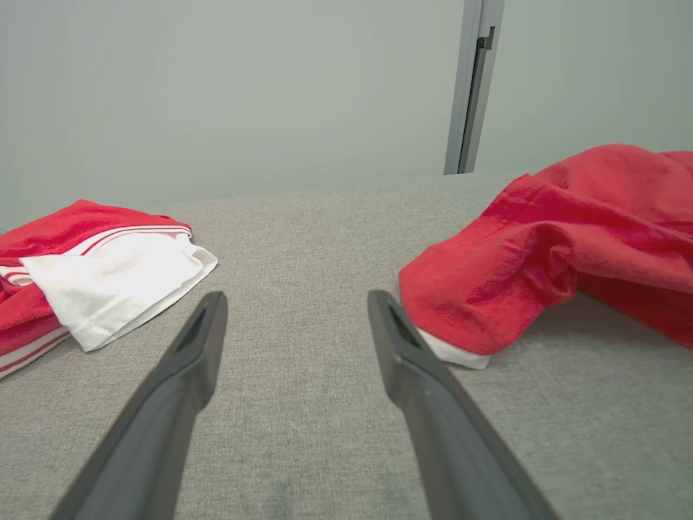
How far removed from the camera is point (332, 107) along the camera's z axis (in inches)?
24.22

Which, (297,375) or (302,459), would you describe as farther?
(297,375)

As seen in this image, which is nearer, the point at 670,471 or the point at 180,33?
the point at 670,471

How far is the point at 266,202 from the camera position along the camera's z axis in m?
0.404

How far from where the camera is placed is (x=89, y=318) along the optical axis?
20.7 cm

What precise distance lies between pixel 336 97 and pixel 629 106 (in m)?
0.540

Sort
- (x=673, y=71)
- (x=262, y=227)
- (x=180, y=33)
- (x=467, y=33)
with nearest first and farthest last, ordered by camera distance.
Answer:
(x=262, y=227)
(x=180, y=33)
(x=467, y=33)
(x=673, y=71)

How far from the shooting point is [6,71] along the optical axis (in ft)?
1.637

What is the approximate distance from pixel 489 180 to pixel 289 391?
0.331 metres

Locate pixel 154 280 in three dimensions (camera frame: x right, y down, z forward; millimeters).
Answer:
(-136, 15, 240)

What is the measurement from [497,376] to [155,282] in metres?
0.221

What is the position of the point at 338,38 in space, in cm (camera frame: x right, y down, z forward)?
(-1.3, -35.1, 55.7)

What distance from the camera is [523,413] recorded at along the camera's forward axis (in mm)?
179

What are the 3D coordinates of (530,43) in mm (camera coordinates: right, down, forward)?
(302, -357, 605)

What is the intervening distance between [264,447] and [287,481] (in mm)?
19

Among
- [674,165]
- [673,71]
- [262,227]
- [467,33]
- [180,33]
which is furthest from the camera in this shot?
[673,71]

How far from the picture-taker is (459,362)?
0.644 ft

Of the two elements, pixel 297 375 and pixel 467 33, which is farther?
pixel 467 33

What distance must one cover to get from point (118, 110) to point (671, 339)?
2.407ft

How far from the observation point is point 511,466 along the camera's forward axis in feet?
0.194

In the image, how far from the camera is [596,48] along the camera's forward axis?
0.620m

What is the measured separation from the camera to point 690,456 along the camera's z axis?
16.3cm

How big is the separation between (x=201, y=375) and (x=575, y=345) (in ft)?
0.678
